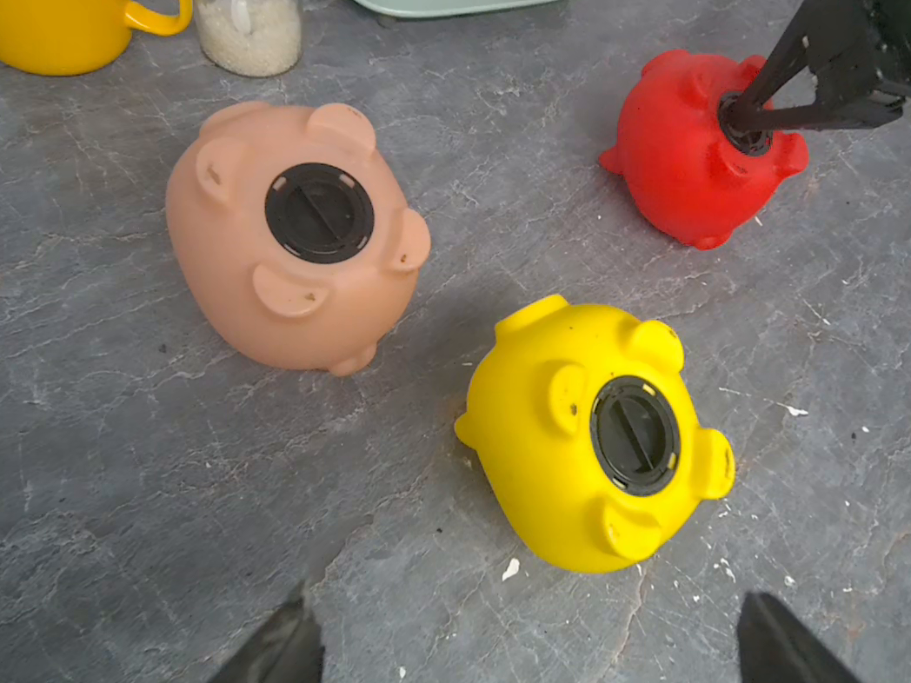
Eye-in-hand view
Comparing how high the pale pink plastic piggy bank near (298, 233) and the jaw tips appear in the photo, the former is higher.
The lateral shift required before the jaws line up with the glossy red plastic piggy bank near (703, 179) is 0.110 m right.
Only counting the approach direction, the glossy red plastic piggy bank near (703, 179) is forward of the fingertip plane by 0.292 m.
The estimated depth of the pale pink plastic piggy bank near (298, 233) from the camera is 0.241 m.
